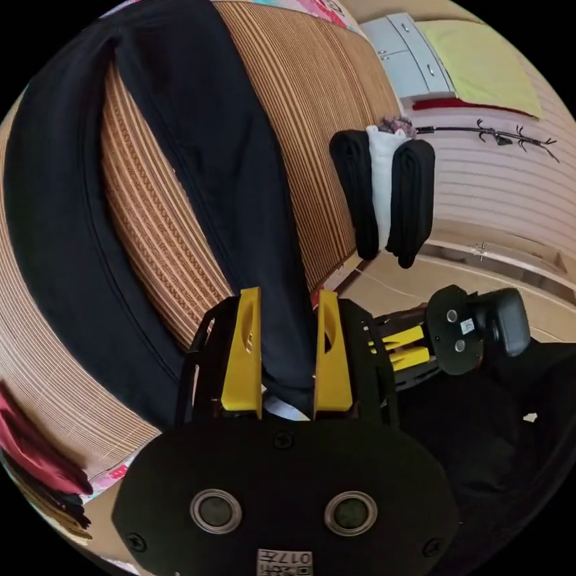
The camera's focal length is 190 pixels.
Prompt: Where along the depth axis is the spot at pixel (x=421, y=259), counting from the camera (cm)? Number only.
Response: 162.2

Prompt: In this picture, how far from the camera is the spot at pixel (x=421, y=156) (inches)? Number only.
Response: 13.0

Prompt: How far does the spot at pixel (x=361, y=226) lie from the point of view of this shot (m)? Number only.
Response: 0.491

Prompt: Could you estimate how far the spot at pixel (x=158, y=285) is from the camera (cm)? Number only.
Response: 26.4

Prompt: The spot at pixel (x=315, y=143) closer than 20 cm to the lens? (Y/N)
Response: N

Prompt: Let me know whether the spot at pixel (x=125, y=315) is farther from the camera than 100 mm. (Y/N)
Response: Y

